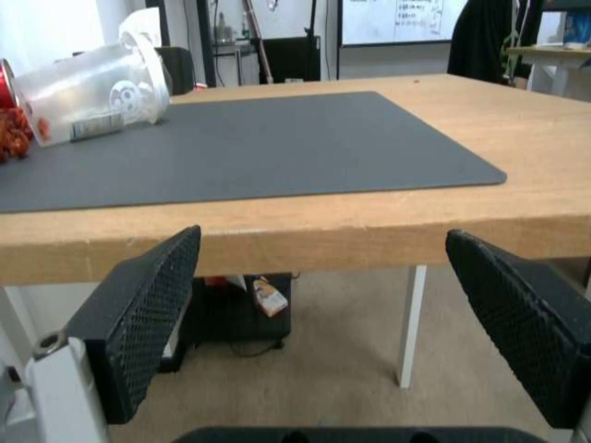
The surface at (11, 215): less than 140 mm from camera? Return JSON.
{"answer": false}
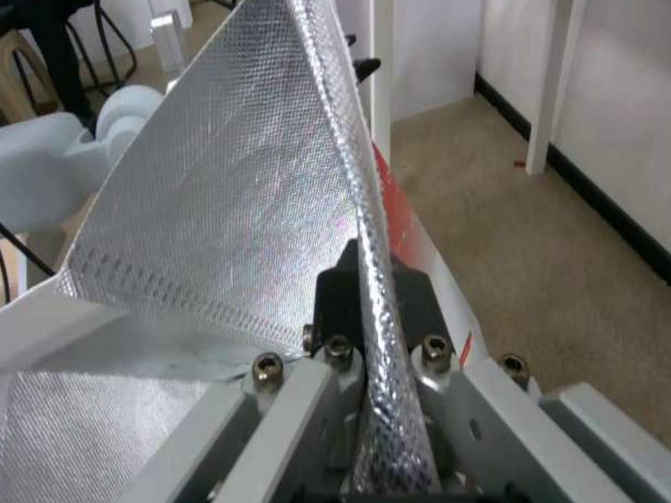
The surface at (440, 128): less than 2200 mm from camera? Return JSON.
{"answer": true}
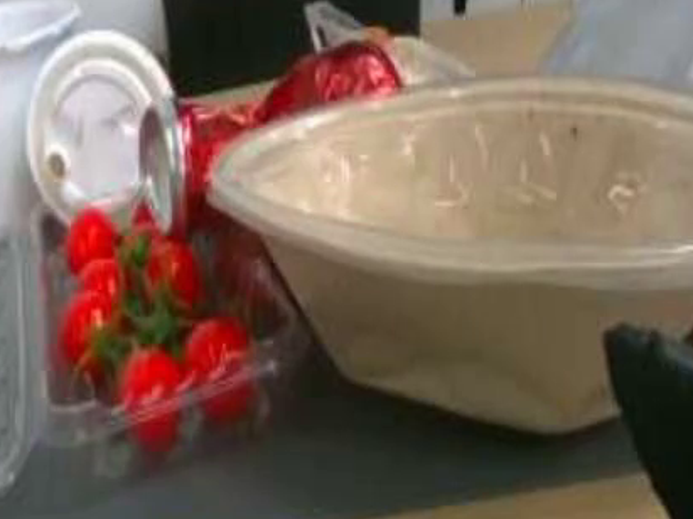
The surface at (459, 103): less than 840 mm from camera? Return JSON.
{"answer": true}
